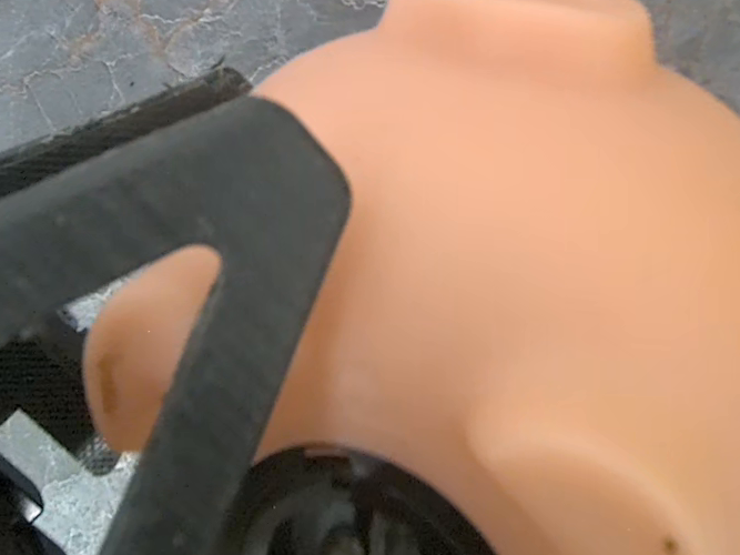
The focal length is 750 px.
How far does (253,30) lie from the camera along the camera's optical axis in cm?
19.8

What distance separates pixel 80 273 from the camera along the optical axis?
0.230 ft

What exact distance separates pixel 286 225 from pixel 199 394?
18 mm

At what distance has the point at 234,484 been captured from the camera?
0.08 m

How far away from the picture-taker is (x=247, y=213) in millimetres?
76

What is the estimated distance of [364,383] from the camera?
0.09 metres

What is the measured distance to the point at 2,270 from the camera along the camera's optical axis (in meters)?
0.07

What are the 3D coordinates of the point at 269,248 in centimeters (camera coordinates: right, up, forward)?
(-1.0, 0.3, 7.8)

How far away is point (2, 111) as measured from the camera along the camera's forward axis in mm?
235

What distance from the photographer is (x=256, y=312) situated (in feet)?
0.26

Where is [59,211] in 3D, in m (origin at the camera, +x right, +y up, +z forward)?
(-0.029, 0.006, 0.069)

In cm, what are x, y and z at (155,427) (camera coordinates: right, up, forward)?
(-2.1, -1.3, 7.8)

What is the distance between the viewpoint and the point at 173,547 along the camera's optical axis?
0.08 meters
